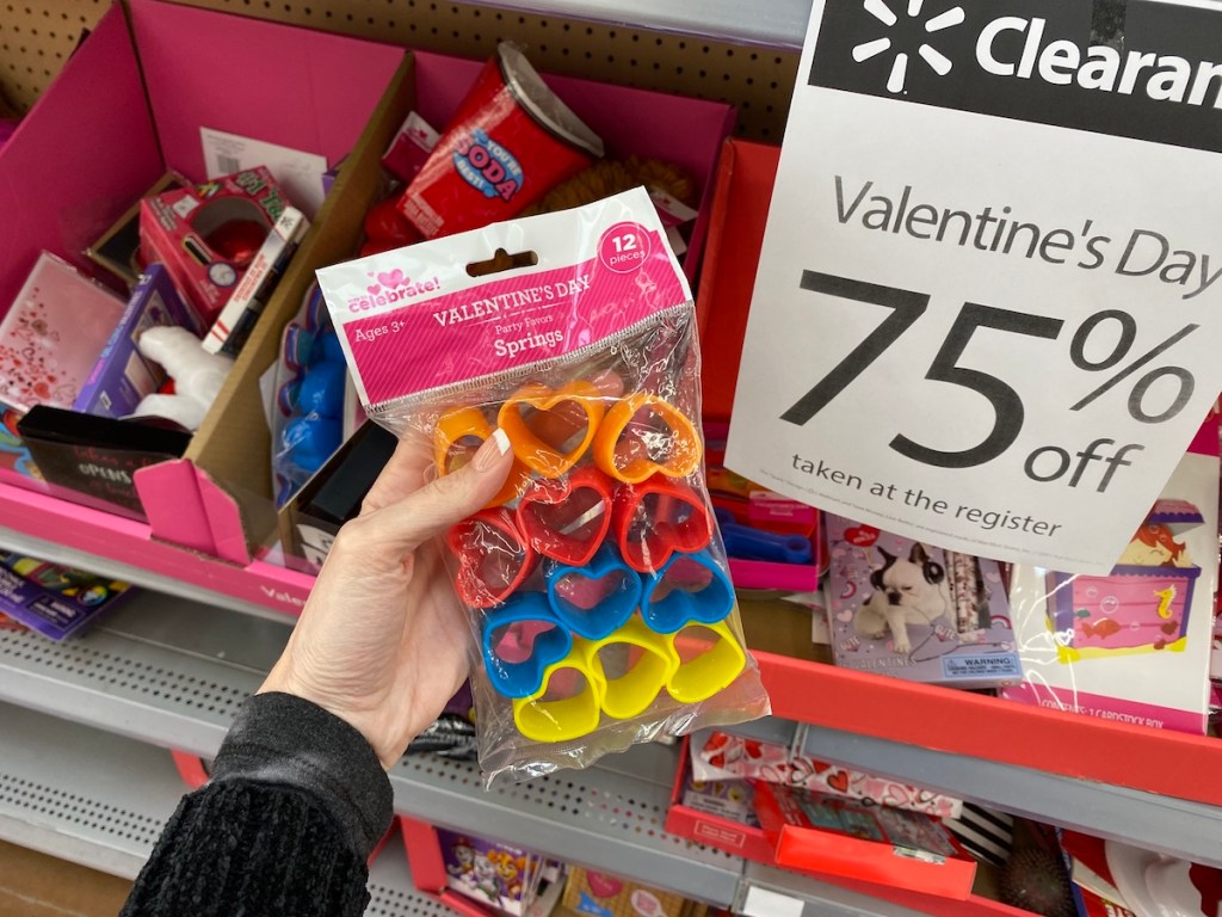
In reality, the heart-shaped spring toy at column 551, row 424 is 4 centimetres wide.
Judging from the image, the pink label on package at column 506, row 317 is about 13 centimetres long.
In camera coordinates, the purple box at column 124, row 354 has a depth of 61 centimetres.
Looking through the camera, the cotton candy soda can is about 56 centimetres away.
